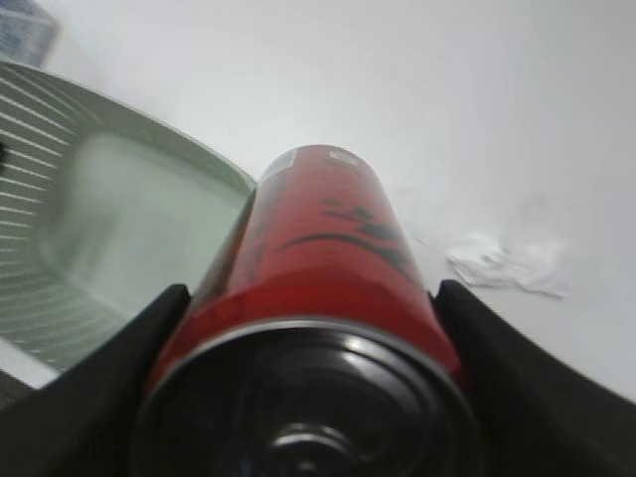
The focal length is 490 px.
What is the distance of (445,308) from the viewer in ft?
0.347

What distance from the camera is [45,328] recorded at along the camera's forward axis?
0.398 m

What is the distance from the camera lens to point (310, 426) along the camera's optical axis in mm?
78

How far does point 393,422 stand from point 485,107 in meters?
0.411

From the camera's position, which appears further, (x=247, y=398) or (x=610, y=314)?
(x=610, y=314)

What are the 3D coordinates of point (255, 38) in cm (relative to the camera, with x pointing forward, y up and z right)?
(46.3, 17.2, -6.1)

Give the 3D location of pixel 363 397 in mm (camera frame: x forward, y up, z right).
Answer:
(78, -28, 7)

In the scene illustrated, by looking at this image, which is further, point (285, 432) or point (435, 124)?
point (435, 124)

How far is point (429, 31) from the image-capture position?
45.2cm

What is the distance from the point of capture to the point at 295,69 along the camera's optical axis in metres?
0.458

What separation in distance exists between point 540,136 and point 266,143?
24.5 centimetres

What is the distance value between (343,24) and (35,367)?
1.378 feet

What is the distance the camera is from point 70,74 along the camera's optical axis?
474 mm

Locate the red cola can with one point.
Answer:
[318,249]

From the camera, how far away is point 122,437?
0.256 feet

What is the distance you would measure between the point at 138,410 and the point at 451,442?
53 millimetres

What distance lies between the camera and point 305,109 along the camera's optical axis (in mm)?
453

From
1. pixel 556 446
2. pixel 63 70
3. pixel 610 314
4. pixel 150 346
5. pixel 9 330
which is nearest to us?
pixel 556 446
